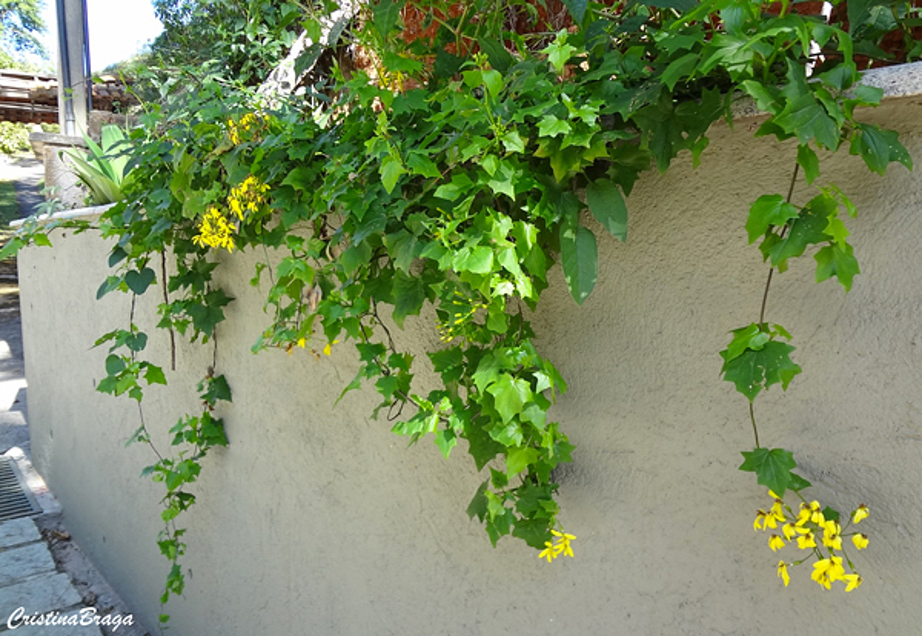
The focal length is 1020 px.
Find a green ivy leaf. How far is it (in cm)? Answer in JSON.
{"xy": [578, 260], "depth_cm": 135.4}
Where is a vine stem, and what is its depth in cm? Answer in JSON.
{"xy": [766, 294], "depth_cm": 125.6}
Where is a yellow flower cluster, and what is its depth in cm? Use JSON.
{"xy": [809, 536], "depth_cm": 121.4}
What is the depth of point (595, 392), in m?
1.539
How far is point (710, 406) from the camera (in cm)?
139.6
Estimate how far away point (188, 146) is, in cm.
200.2
